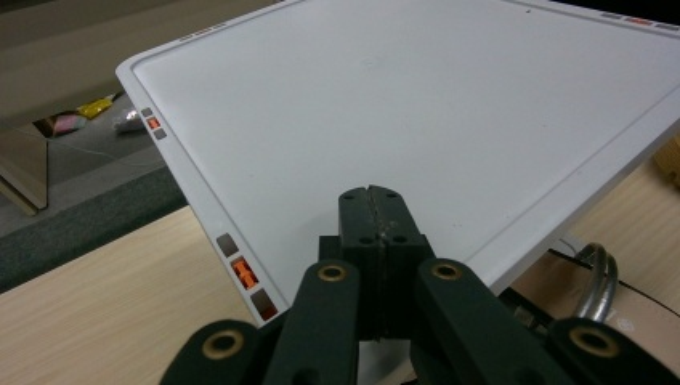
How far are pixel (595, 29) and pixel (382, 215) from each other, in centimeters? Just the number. 21
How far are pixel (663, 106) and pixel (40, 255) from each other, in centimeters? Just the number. 166
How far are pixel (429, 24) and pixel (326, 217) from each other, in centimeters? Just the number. 18
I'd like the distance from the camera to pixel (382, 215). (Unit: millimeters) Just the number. 89
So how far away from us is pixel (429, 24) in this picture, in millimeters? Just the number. 237
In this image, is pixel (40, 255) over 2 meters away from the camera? No.
